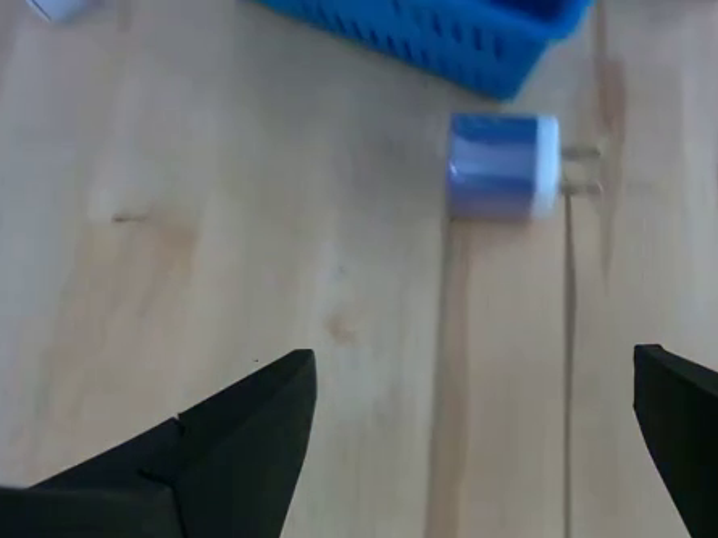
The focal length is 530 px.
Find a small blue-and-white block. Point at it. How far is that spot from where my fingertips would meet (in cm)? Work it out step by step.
Where the fingertips would meet: at (487, 375), depth: about 10.9 cm
Small blue-and-white block: at (504, 162), depth: about 16.2 cm
Ahead = object depth - fingertip depth = 16.2 - 10.9 = 5.3 cm
Right of the fingertips: about 1.0 cm
Down from the fingertips: about -5.7 cm
Straight-line distance = sqrt(ahead^2 + right^2 + down^2) = sqrt(5.3^2 + 1.0^2 + (-5.7)^2) = 7.8 cm
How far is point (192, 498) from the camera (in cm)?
6.1
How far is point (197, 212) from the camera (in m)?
0.192
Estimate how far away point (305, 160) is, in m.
0.195
